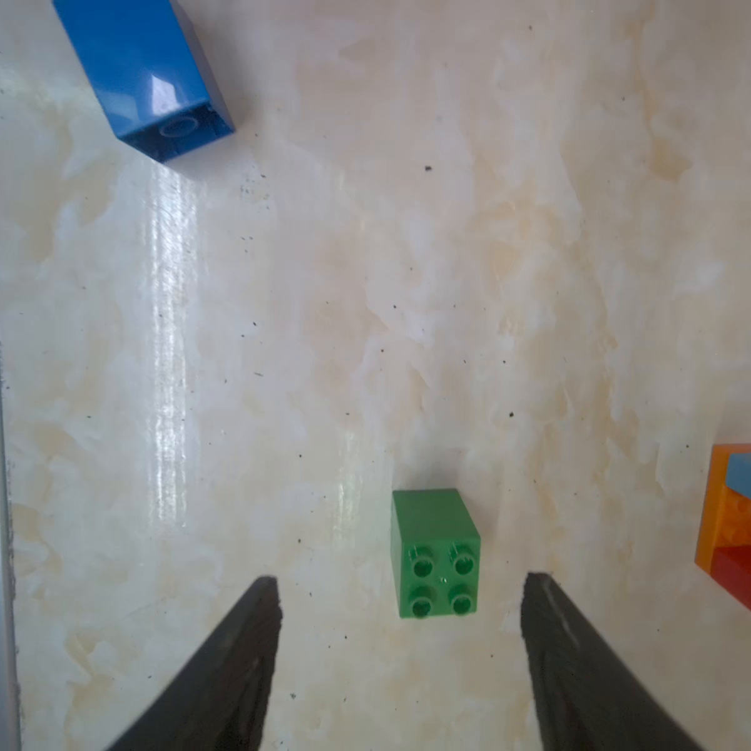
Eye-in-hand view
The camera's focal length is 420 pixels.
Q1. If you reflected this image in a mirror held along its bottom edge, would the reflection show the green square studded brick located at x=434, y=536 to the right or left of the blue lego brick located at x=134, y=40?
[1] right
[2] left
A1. [1] right

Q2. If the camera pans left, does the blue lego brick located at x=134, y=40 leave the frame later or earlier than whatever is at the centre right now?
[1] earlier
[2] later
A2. [2] later

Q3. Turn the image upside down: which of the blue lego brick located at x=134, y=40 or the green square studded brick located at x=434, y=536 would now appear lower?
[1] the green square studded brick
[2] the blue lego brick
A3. [2] the blue lego brick

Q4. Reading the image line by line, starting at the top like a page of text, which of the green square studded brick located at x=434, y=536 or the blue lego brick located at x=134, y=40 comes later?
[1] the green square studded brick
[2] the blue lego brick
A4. [1] the green square studded brick

